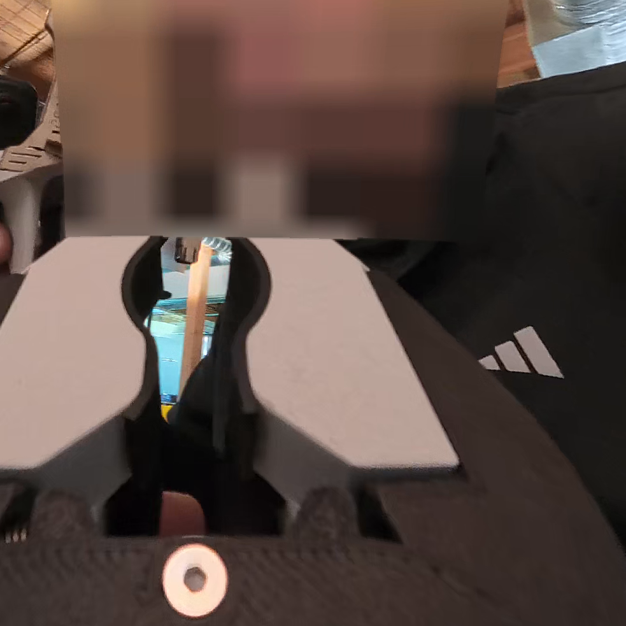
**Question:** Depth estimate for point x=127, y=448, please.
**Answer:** ~71 millimeters.

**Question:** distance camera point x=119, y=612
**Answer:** ~50 millimeters.

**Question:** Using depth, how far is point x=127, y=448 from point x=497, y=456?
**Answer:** ~48 millimeters.

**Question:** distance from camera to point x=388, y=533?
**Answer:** ~66 millimeters.

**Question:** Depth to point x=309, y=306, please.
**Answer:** ~90 millimeters.

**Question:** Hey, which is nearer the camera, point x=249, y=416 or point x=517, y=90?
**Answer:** Point x=249, y=416.

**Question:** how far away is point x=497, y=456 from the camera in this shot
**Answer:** ~75 millimeters.

